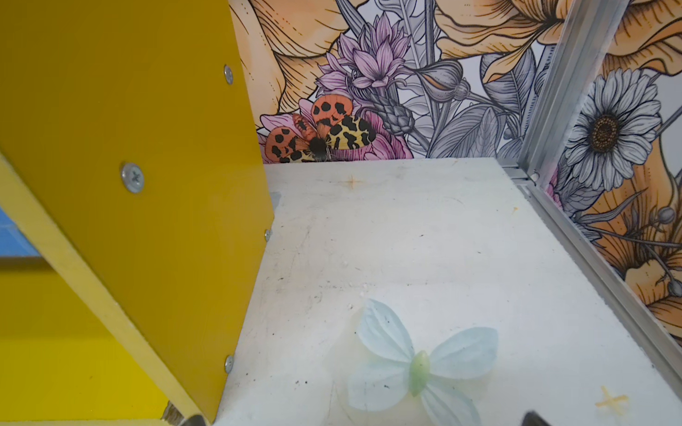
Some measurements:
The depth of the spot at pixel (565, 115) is 40.2 cm.
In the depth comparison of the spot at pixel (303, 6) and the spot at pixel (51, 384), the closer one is the spot at pixel (51, 384).
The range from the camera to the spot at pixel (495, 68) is 40.2 cm.
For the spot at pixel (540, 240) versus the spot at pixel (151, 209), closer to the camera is the spot at pixel (151, 209).
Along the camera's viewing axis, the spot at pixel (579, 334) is 21.4 cm out.
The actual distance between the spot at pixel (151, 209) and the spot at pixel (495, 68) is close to 41.5 cm.
